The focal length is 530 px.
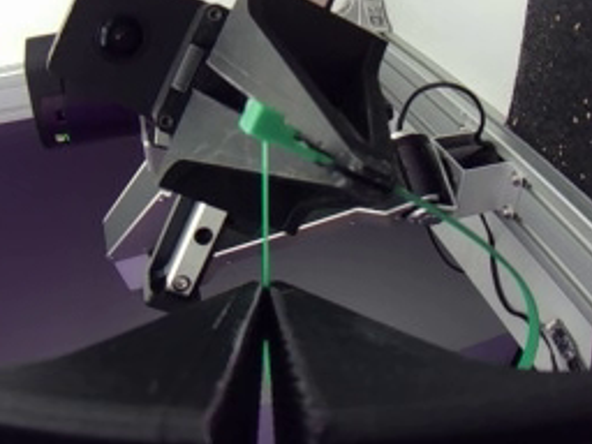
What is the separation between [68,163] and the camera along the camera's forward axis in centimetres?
195.7

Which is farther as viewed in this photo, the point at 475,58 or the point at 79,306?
the point at 79,306

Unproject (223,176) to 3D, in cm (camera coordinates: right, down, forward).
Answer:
(-2.1, -1.3, 15.1)

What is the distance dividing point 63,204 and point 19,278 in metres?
0.360

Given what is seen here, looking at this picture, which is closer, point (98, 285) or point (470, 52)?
point (470, 52)

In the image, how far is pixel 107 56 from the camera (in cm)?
17.1

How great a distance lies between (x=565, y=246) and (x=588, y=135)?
0.100m

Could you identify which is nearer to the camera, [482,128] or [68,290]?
[482,128]

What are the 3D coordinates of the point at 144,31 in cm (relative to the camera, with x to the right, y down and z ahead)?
(-5.3, -6.6, 17.0)

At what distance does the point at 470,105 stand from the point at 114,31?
0.477 metres

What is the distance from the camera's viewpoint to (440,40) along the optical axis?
0.622 meters

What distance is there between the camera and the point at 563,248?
430 millimetres

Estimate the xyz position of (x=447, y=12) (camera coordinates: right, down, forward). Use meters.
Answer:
(0.189, -0.252, 0.589)

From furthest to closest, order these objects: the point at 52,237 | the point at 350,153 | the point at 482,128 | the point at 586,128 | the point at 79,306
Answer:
the point at 52,237
the point at 79,306
the point at 482,128
the point at 586,128
the point at 350,153

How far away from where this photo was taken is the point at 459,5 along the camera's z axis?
22.12 inches

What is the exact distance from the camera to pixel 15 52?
0.681 metres

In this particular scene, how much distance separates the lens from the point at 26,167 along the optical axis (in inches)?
75.54

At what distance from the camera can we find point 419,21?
0.659 metres

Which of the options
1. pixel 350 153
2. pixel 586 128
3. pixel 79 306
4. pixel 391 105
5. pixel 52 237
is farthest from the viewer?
pixel 52 237

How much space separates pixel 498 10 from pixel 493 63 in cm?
6.0

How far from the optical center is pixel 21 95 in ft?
2.261

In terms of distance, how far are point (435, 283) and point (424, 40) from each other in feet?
3.884

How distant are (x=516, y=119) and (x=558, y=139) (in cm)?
6.3
